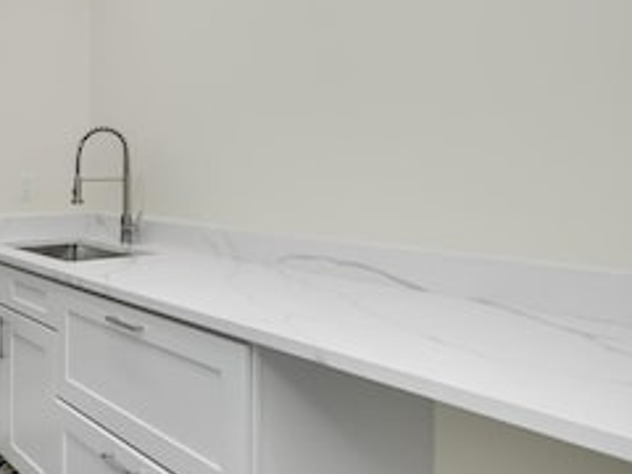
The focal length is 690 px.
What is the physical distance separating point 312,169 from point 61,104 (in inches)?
52.5

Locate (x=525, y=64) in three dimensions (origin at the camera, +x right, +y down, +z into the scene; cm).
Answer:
(42, -38, 166)

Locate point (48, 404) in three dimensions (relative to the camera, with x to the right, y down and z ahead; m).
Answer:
(-0.80, 0.51, 2.01)

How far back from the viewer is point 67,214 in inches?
112

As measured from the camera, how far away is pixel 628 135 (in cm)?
154

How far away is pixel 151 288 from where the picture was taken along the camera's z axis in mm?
1688

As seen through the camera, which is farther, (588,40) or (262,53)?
(262,53)

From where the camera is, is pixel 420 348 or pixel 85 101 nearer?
pixel 420 348

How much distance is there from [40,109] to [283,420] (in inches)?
74.4

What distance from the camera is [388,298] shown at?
178cm

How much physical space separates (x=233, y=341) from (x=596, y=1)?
3.22 ft

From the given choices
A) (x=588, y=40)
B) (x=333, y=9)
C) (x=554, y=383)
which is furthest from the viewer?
(x=333, y=9)

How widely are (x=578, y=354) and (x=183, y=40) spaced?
5.47 feet

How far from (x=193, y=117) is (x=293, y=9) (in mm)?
577

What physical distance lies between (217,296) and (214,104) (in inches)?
37.2

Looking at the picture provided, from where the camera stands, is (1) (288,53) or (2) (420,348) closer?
(2) (420,348)

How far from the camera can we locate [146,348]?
164 cm

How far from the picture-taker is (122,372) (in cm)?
172

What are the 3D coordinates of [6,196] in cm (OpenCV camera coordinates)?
(-127, -16, 266)

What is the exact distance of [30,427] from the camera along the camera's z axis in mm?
2130

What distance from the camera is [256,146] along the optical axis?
7.34ft

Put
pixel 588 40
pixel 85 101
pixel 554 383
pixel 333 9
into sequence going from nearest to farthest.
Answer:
pixel 554 383
pixel 588 40
pixel 333 9
pixel 85 101

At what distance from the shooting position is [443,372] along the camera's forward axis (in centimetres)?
121
